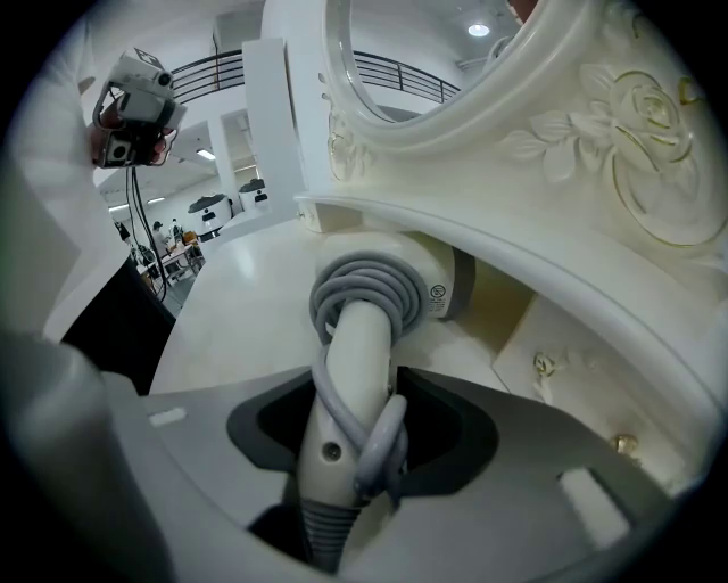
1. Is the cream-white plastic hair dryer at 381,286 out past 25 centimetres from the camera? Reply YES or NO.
NO
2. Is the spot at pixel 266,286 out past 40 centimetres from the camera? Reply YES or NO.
NO
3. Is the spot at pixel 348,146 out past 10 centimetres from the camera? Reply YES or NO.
YES
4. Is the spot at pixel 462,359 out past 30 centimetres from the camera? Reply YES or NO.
NO
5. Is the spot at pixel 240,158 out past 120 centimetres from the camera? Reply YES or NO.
YES
